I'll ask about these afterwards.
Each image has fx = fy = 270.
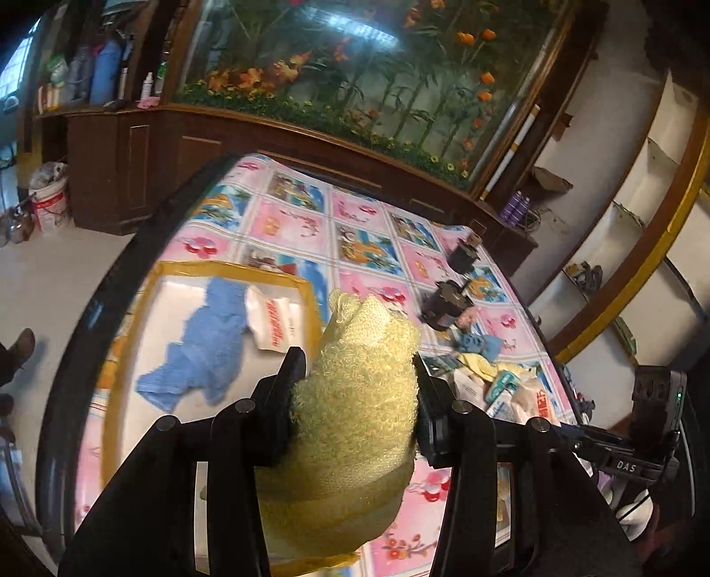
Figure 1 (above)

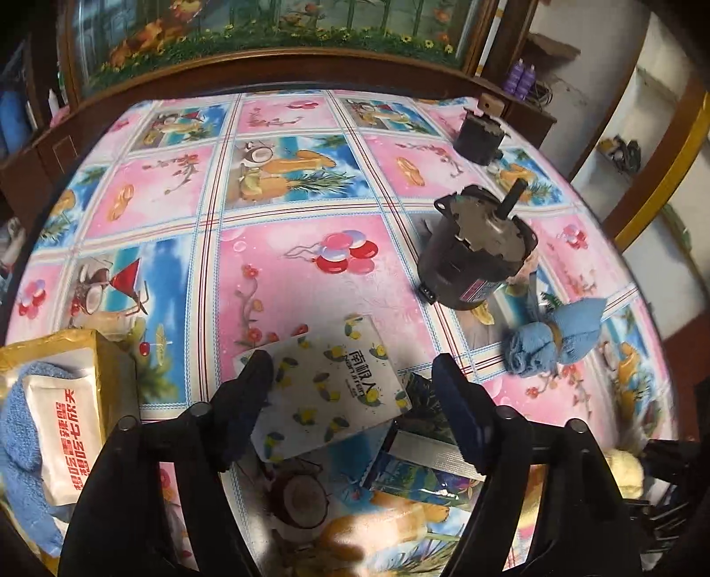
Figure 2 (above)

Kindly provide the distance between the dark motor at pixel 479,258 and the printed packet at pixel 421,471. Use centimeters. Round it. 12 centimeters.
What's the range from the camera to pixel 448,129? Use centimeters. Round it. 36 centimeters.
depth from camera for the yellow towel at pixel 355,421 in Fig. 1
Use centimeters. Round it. 8 centimeters.
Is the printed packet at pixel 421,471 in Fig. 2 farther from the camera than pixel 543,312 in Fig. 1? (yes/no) No.
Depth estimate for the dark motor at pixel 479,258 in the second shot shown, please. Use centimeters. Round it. 14 centimeters.
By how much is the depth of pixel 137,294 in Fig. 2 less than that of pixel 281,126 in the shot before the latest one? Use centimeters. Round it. 93 centimeters.
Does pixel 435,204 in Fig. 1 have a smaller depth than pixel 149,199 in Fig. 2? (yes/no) No.
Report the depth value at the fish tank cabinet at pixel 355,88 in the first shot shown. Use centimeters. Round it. 107 centimeters.
